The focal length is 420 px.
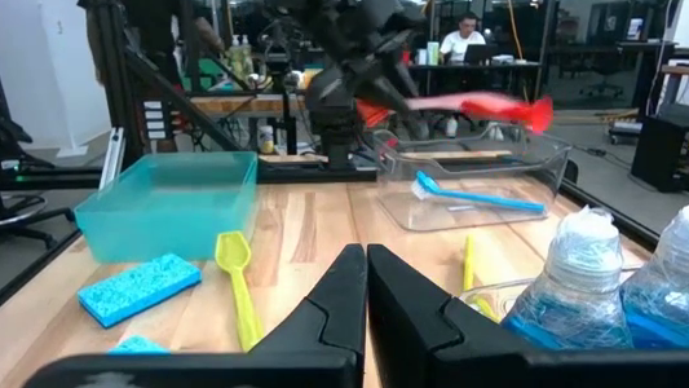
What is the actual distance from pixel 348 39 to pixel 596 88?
17.405 feet

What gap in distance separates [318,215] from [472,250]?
0.225 m

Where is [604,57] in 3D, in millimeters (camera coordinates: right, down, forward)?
(2869, -1508, 4690)

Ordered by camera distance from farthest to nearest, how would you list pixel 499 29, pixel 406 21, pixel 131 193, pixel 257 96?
pixel 499 29, pixel 257 96, pixel 131 193, pixel 406 21

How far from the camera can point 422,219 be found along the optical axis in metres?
0.578

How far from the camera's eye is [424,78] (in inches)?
145.31

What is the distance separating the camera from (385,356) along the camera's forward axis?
86 mm

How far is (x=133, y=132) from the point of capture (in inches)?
27.74

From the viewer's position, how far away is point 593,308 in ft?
0.613

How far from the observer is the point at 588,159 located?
12.088 feet

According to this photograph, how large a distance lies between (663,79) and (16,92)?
5.509 meters

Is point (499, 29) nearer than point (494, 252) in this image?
No

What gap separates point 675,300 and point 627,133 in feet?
15.436

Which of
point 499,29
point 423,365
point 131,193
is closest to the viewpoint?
point 423,365

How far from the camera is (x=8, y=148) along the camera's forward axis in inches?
27.83

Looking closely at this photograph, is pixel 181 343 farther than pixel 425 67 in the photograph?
No

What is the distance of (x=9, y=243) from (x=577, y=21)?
5346 millimetres

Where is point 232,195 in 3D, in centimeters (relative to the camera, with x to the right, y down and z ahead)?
(-18.8, 0.3, 69.6)

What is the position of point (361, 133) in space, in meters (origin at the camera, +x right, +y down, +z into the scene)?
(0.029, -0.105, 0.740)

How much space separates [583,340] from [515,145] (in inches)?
20.46

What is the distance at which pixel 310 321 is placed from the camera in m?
0.066

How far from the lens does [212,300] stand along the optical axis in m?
0.422
